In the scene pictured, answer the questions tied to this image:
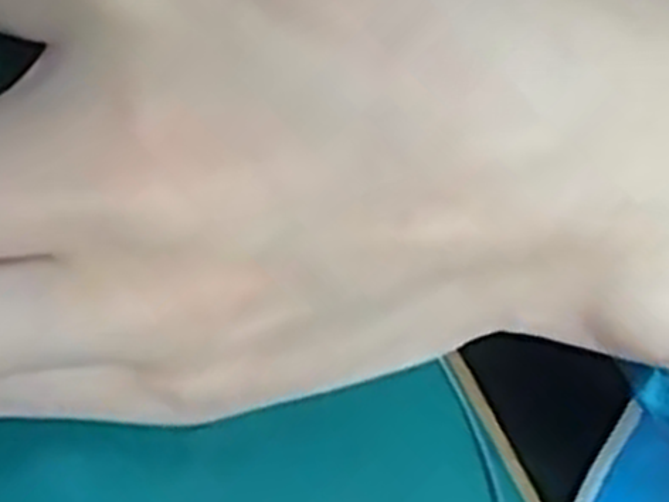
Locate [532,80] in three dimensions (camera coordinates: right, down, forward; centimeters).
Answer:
(2.7, -2.4, 16.5)

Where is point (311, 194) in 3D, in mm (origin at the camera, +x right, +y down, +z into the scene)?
(-3, -8, 154)

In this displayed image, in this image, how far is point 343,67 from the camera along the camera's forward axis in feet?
0.493

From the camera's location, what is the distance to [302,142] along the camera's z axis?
0.493 feet

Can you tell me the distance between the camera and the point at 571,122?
6.66 inches

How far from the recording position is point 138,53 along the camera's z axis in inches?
5.45

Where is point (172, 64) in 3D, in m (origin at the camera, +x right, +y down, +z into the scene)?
(-0.020, -0.023, 0.140)

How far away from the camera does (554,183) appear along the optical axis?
0.171m

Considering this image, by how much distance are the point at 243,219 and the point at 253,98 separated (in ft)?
0.053

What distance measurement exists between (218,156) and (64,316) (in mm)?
31

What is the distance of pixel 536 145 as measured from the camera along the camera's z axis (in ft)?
0.550

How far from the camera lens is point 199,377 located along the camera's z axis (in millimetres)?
167

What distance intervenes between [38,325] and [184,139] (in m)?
0.033

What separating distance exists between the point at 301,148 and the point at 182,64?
2.0 centimetres

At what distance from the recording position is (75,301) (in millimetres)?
151

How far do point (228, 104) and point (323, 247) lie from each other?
26mm

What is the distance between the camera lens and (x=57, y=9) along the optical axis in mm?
143
